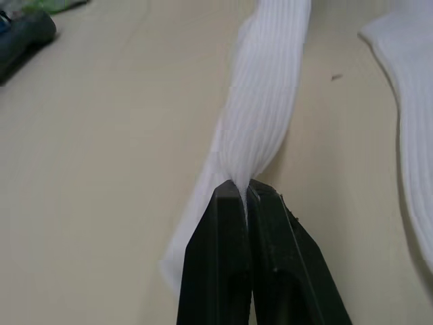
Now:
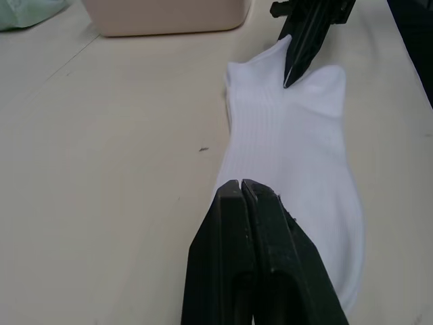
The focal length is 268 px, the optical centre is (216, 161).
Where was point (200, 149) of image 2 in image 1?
[332, 78]
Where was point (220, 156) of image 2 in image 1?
[359, 81]
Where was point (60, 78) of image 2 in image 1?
[143, 41]
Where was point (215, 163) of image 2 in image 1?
[355, 89]
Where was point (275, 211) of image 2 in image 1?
on the gripper
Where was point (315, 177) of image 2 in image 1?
out of view
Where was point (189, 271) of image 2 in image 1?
on the gripper
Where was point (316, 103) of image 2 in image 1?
out of view
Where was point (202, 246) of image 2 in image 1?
on the gripper
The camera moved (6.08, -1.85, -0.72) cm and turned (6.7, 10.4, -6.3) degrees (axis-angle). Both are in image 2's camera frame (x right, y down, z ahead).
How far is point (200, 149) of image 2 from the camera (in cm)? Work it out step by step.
In image 1: (332, 78)
Lens distortion: small
Without the rotation = (332, 78) rotated by (-6.7, -10.4, 6.3) degrees = (282, 125)
Disparity in x = 282 − 200 = 82 px
Pixels from centre = 282 − 216 = 66 px
Depth = (focal length × move right − pixels from centre × move ahead) ÷ disparity = (268 × 6.08 − 66 × (-0.72)) ÷ 82 = (1629.44 − (-47.52)) ÷ 82 = 1676.96 ÷ 82 = 20.5 cm
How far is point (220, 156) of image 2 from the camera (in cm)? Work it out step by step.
In image 1: (359, 81)
Lens distortion: small
Without the rotation = (359, 81) rotated by (-6.7, -10.4, 6.3) degrees = (304, 131)
Disparity in x = 304 − 220 = 84 px
Pixels from centre = 304 − 216 = 88 px
Depth = (focal length × move right − pixels from centre × move ahead) ÷ disparity = (268 × 6.08 − 88 × (-0.72)) ÷ 84 = (1629.44 − (-63.36)) ÷ 84 = 1692.8 ÷ 84 = 20.2 cm
